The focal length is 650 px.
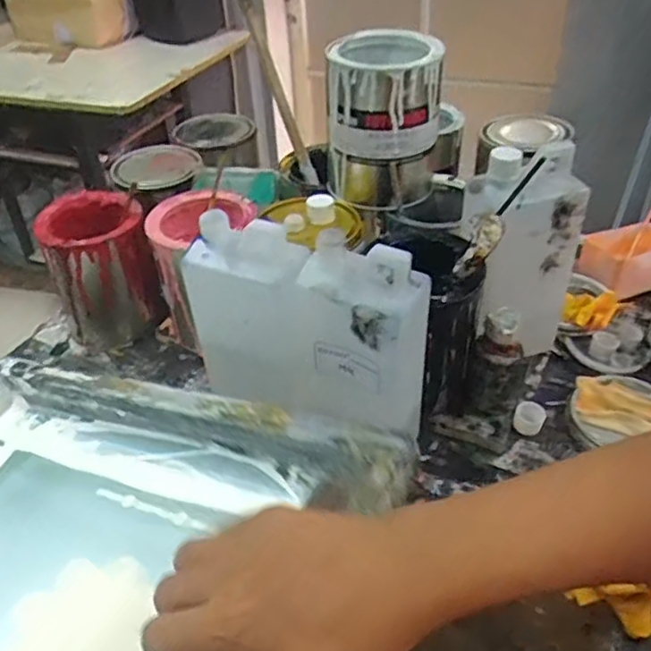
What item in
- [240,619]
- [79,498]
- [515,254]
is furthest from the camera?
[515,254]

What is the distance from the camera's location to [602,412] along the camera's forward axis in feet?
2.02

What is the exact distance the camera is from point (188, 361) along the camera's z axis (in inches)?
28.26

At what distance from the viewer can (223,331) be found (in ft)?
1.83

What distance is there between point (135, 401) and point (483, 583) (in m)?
0.35

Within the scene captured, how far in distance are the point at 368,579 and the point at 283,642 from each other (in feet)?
0.15

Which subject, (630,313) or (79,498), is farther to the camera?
(630,313)

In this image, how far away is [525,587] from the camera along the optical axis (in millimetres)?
307

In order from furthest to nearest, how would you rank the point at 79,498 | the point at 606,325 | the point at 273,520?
the point at 606,325, the point at 79,498, the point at 273,520

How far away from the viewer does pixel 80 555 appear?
0.48 meters

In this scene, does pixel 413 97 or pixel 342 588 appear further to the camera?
pixel 413 97

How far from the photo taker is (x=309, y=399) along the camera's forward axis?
575mm

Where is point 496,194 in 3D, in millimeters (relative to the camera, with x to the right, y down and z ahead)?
(149, -114, 560)

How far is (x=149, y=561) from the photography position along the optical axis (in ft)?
1.53

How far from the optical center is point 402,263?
1.525ft

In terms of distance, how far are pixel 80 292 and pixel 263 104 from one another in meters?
1.65

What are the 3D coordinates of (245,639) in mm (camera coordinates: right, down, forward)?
(-36, 140, 288)

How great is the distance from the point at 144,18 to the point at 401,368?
67.85 inches

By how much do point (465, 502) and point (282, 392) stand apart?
0.28m

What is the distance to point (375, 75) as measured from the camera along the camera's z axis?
0.56m

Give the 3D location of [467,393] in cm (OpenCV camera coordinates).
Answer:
(14.0, 6.8, 63.9)

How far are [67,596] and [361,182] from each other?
17.19 inches

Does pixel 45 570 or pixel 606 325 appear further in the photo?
pixel 606 325
